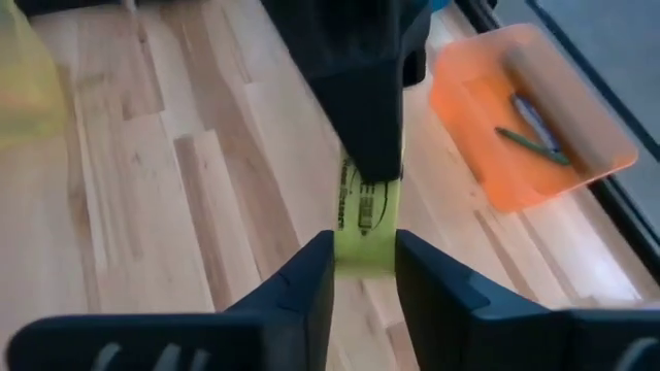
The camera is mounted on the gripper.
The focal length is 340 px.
**What vertical jog, in the tool frame, puts the fingertips in line with the short yellow-green stick @ (367, 223)? A rough figure will do.**
10 millimetres up.

